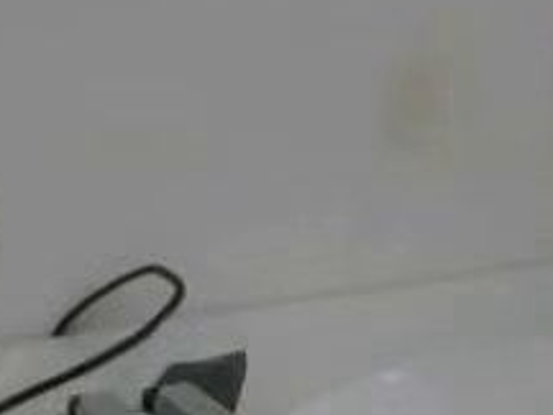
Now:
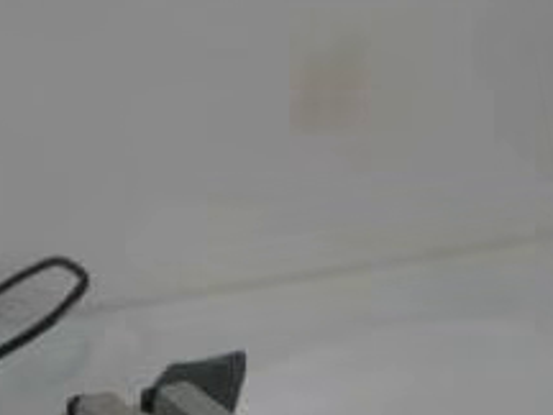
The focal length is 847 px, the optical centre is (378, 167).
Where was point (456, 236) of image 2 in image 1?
[542, 247]
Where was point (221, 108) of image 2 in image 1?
[310, 121]
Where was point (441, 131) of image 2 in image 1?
[527, 143]
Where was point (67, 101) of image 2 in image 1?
[163, 115]
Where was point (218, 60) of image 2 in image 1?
[307, 74]
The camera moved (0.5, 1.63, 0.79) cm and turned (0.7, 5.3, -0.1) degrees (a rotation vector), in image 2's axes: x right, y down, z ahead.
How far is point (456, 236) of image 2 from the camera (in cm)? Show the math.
Same point in image 1: (542, 247)
Lens distortion: small
With the camera's turn undone = (542, 247) rotated by (-0.7, -5.3, 0.1) degrees = (462, 257)
Shift in y = 257 − 236 = 21 px
Pixels from centre = 257 − 167 = 90 px
Depth = (focal length × move down − pixels from centre × move ahead) ÷ shift = (847 × 1.63 − 90 × 0.79) ÷ 21 = (1380.61 − 71.1) ÷ 21 = 1309.51 ÷ 21 = 62.4 cm
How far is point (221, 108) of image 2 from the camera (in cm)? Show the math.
Same point in image 1: (310, 121)
Lens distortion: small
With the camera's turn undone = (310, 121) rotated by (-0.7, -5.3, 0.1) degrees = (230, 131)
Shift in y = 131 − 108 = 23 px
Pixels from centre = 131 − 167 = -36 px
Depth = (focal length × move down − pixels from centre × move ahead) ÷ shift = (847 × 1.63 − (-36) × 0.79) ÷ 23 = (1380.61 − (-28.44)) ÷ 23 = 1409.05 ÷ 23 = 61.3 cm
